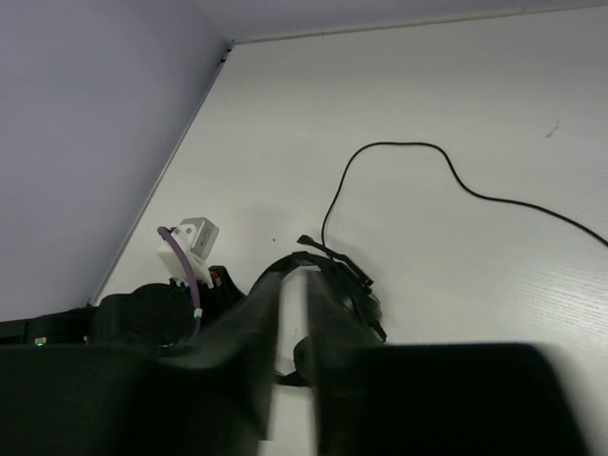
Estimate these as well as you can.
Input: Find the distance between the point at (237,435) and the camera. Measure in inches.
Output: The camera is 2.6 inches from the point at (237,435).
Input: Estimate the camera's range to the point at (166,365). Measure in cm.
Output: It's 4.1 centimeters away.
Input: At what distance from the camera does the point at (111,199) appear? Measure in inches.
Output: Somewhere near 29.4 inches.
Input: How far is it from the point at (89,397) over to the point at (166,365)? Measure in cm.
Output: ~1.1 centimeters
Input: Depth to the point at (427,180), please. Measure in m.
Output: 0.475 meters.
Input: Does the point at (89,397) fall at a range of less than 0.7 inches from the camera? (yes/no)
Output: No.
